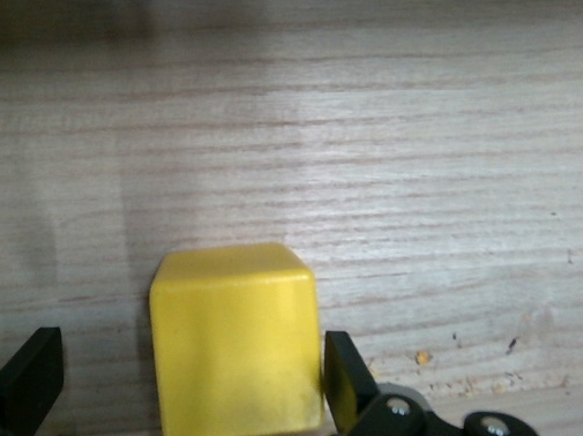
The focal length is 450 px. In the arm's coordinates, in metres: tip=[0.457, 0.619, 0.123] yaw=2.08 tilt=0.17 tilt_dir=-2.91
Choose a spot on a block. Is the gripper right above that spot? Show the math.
Block: pixel (236, 313)
Spot straight below the gripper: (197, 341)
Gap right in the image ≈ 0.012 m
Gap up in the image ≈ 0.018 m
Image right, in the arm's axes = (cos(yaw), sin(yaw)) = (cos(2.08), sin(2.08)) = (-0.487, 0.873)
Image up, in the arm's axes = (-sin(yaw), cos(yaw)) = (-0.873, -0.487)
Move = gap right · image right + gap up · image up = 0.012 · (-0.487, 0.873) + 0.018 · (-0.873, -0.487) = (-0.022, 0.002) m
Goal = tip + move = (0.457, 0.619) + (-0.022, 0.002) = (0.435, 0.621) m
Length of the move = √((-0.022)² + 0.002²) = 0.022 m
Lined up (within 0.02 m)? 0.022 ≥ 0.02, so no
